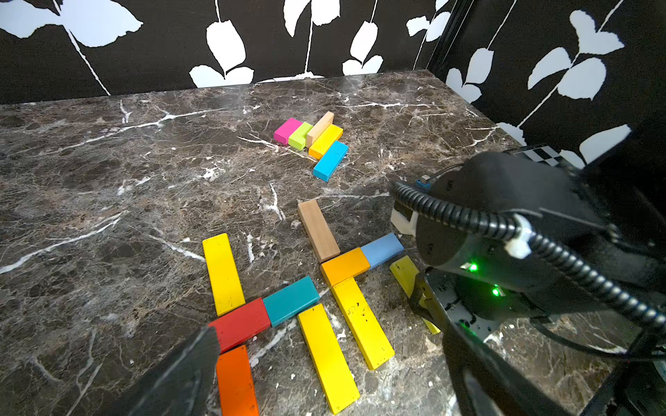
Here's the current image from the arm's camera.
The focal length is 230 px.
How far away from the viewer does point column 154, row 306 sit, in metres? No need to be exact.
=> It's 0.25 m away.
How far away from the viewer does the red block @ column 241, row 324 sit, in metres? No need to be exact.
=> Depth: 0.24 m.
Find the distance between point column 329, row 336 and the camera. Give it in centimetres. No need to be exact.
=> Somewhere near 25 cm.
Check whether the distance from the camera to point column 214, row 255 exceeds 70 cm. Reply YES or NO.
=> NO
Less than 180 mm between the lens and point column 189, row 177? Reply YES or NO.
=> NO
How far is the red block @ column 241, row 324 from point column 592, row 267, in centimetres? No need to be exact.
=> I'd say 26 cm.
